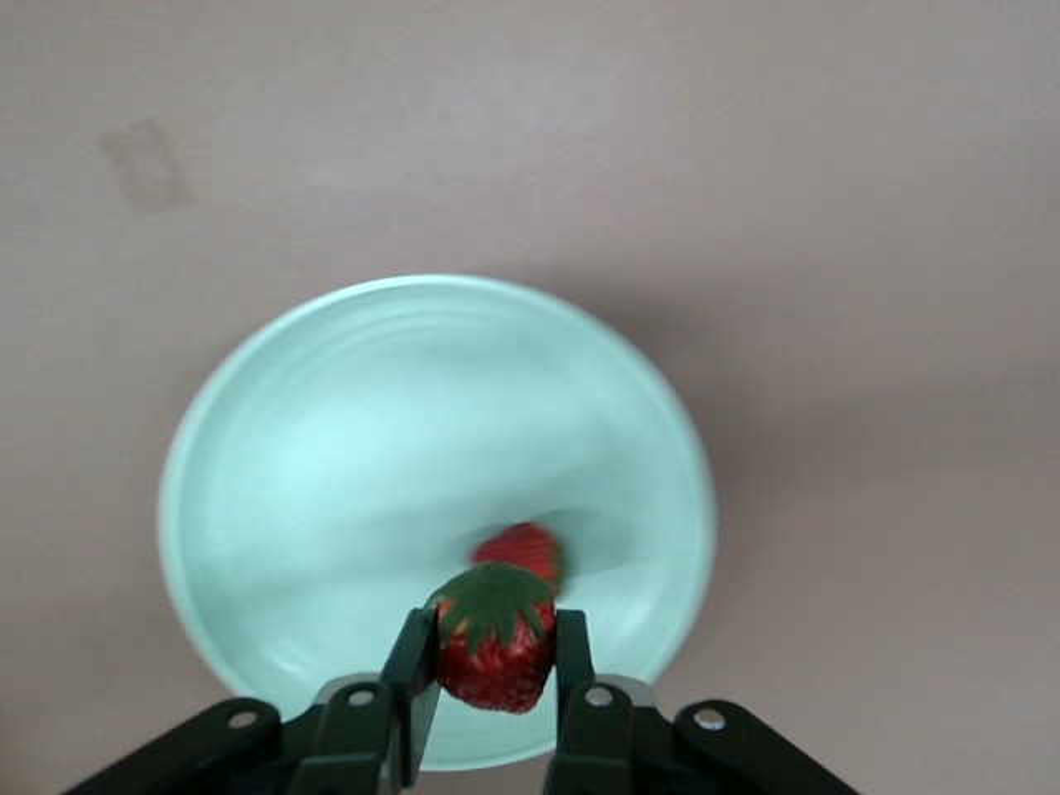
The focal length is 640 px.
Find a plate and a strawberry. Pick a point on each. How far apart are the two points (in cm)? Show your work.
Plate: pixel (403, 418), depth ≈ 24.5 cm
Strawberry: pixel (494, 608), depth ≈ 14.8 cm
Gap in the image plane ≈ 5.9 cm
Depth gap = 24.5 − 14.8 = 9.7 cm
Distance = √(gap in the image plane² + depth gap²) = √(5.9² + 9.7²) = 11.4 cm
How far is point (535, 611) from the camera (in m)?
0.15
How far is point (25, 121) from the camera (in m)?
0.21
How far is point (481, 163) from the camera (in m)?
0.23
